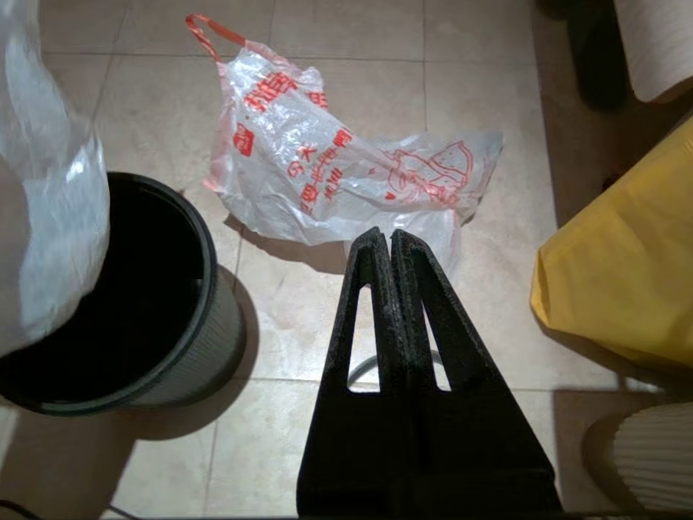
For the log: distance between pixel (x=606, y=105) and pixel (x=204, y=232)?
[a] 13.6 inches [b] 28.7 inches
-> b
Give the depth of pixel (x=126, y=457) relative to the camera.
[a] 41.6 inches [b] 26.1 inches
-> b
How much larger is the depth of pixel (x=172, y=38) than that of pixel (x=590, y=270)?
[a] 12.1 inches [b] 5.5 inches
-> a
From where this photo was taken, how far away is pixel (x=557, y=154)?
[a] 16.8 inches [b] 31.5 inches
-> b
pixel (x=361, y=86) further than 20 inches from cam
[a] Yes [b] No
-> a
What distance is there between pixel (x=590, y=270) and pixel (x=126, y=457)?
[a] 12.2 inches [b] 58.3 inches [c] 26.6 inches
-> c
How much deeper does pixel (x=606, y=105) sit in the image than pixel (x=204, y=232)?
[a] 12.4 inches [b] 22.7 inches [c] 41.4 inches [d] 6.8 inches
-> a
